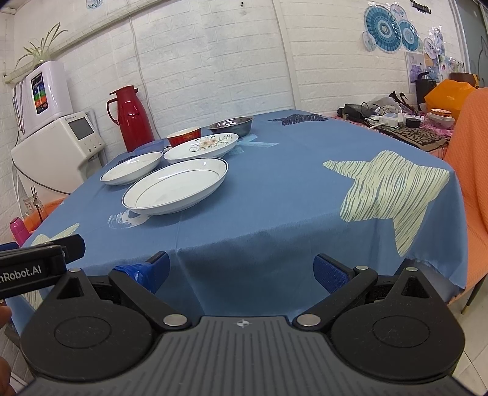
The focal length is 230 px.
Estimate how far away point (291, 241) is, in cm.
23.7
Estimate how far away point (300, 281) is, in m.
0.25
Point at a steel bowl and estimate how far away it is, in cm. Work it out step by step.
Location: (239, 125)
Endpoints: (213, 132), (251, 125)
Size in pixels = sqrt((251 - 213)**2 + (132 - 125)**2) = 39 px
Physical size ~ 10.8 cm
Depth = focal length * physical size / size in pixels = 230 * 10.8 / 39 = 63.7 cm
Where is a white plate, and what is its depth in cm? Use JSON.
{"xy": [178, 186], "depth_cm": 37.9}
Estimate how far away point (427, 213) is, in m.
0.25
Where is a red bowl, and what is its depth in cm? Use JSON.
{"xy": [188, 134], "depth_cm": 59.2}
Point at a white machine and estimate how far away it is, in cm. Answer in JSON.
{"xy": [60, 156], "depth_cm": 71.7}
